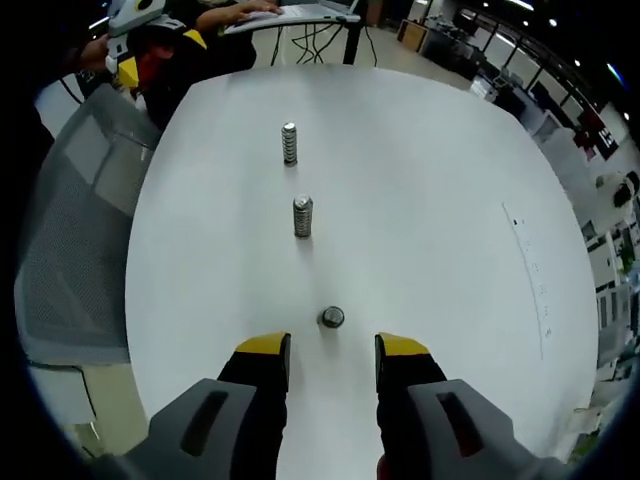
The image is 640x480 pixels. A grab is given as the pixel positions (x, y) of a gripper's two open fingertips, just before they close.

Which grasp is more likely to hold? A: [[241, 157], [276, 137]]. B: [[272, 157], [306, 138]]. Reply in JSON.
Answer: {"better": "B", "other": "misses"}

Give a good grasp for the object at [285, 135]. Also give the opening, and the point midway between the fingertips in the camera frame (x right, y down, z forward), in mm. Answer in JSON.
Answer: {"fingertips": [[279, 158], [299, 137]], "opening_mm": 41, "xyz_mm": [-43, -108, 216]}

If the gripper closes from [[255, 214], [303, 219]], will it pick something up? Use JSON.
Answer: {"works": false, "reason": "finger_hits_object"}

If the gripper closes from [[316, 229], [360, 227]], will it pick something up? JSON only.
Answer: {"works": false, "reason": "finger_hits_object"}

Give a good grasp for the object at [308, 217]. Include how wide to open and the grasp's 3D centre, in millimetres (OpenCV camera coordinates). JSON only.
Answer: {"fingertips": [[280, 221], [324, 219]], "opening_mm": 39, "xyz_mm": [-23, -21, 184]}

